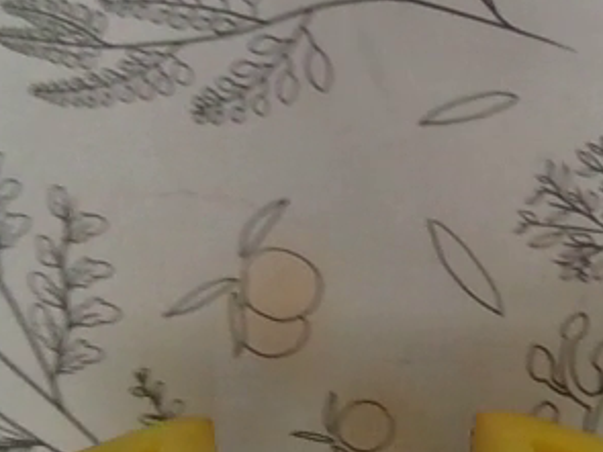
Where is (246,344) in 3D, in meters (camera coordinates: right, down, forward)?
(-0.006, 0.014, 0.097)

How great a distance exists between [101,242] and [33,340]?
0.049 ft

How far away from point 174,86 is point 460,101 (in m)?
0.032

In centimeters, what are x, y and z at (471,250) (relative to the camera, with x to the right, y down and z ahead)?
(2.0, 0.3, 9.3)

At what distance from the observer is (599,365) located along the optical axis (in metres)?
0.096

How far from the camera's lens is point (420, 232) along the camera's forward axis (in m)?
0.093

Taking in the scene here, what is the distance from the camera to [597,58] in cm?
8.7

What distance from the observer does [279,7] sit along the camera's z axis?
0.287 feet

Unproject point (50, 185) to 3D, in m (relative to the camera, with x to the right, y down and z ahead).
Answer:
(-0.029, -0.005, 0.093)

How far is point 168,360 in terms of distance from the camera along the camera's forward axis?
0.321 feet

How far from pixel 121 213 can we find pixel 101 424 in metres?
0.026

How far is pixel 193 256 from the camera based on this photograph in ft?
0.310

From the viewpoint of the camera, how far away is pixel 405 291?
0.095 meters

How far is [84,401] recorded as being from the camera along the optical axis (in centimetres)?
9.9

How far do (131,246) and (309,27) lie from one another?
3.3 cm

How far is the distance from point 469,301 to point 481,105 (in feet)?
0.076

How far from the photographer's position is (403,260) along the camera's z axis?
9.4 cm

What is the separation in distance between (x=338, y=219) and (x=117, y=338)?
1.18 inches
